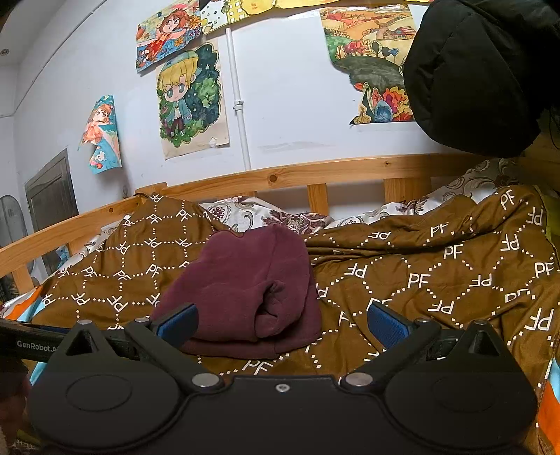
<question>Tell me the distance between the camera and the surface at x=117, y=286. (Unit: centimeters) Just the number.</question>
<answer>40.4</answer>
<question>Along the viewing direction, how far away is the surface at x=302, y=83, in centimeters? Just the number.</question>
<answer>61.7</answer>
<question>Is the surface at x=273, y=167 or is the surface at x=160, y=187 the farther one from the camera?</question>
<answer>surface at x=160, y=187</answer>
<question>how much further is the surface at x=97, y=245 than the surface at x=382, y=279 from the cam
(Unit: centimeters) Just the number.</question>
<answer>14.6</answer>
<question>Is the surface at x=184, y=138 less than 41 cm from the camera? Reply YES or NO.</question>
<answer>NO.</answer>
